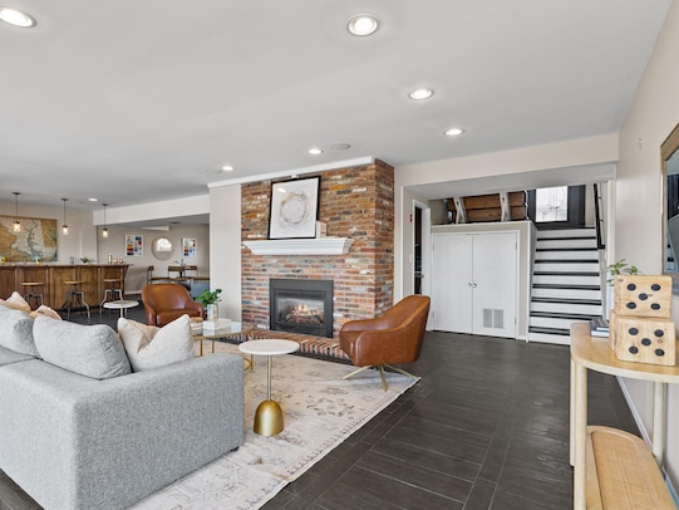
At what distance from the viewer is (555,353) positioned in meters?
4.91

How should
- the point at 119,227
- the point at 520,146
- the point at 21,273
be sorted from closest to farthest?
the point at 520,146, the point at 21,273, the point at 119,227

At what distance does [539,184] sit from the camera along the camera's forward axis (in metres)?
5.12

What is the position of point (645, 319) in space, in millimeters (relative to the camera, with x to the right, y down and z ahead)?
(1192, 254, 1533)

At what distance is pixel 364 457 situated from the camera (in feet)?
7.59

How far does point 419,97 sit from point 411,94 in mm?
89

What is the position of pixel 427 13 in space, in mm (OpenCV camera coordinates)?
(455, -1270, 2006)

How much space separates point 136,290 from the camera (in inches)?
426

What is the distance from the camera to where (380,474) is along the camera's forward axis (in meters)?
2.14

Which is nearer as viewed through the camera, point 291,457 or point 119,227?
point 291,457

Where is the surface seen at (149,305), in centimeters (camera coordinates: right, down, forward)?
(-272, 73, 513)

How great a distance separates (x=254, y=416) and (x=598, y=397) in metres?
3.01

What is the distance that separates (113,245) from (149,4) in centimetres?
997

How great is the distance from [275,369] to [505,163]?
3557 millimetres

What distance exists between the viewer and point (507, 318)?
5.80 meters

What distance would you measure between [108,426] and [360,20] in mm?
2392

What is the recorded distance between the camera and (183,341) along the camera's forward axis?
2109mm

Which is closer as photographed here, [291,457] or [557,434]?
[291,457]

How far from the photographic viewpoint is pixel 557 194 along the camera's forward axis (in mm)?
8246

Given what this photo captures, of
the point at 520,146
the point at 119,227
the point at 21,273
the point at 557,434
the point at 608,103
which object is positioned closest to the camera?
the point at 557,434

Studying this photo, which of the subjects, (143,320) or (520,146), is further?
(143,320)

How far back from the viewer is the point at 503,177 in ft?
15.4

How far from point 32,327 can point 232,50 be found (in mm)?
2157
